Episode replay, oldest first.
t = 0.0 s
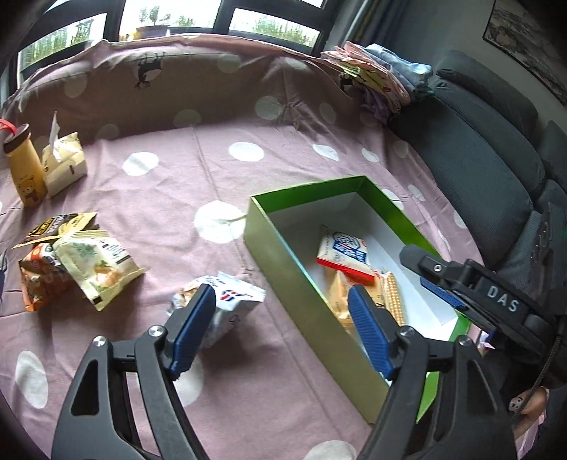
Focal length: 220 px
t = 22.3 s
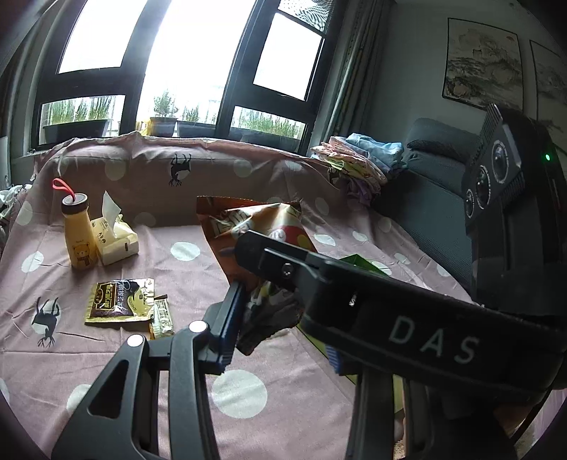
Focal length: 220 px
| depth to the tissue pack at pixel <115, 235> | 324mm |
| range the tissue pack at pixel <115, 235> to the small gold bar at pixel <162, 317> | 194mm |
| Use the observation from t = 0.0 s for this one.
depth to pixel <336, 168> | 443mm |
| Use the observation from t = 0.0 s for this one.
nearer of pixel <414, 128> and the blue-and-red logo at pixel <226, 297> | the blue-and-red logo at pixel <226, 297> |
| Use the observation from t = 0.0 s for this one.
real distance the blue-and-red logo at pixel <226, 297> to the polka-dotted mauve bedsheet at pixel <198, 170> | 236mm |
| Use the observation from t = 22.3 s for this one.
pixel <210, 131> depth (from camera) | 1173mm |
